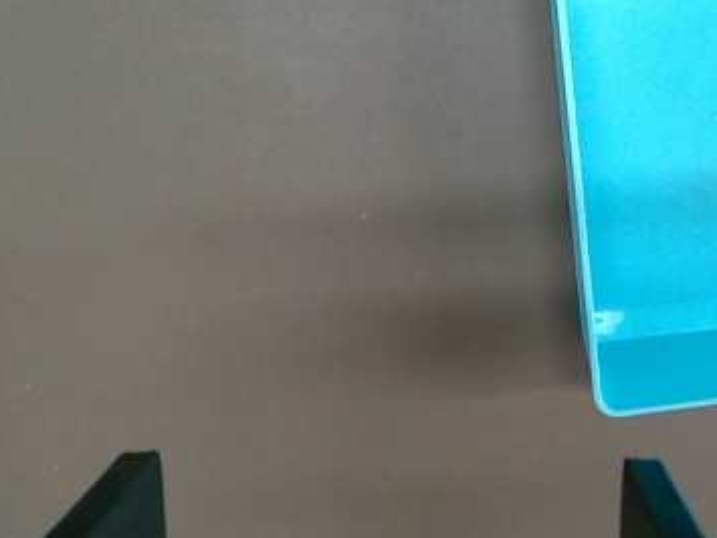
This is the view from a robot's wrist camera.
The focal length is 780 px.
[INFO] point (104, 126) camera distance: 22 inches
[INFO] range point (104, 126) to point (13, 346): 7 inches
[INFO] straight-line distance point (562, 108) to point (196, 104): 10 inches
[INFO] point (85, 365) → point (338, 219) length: 8 inches
[INFO] camera depth of point (85, 365): 24 inches
[INFO] greater camera distance (point (13, 346), point (562, 108)): Point (13, 346)
[INFO] point (338, 219) observed depth: 22 inches
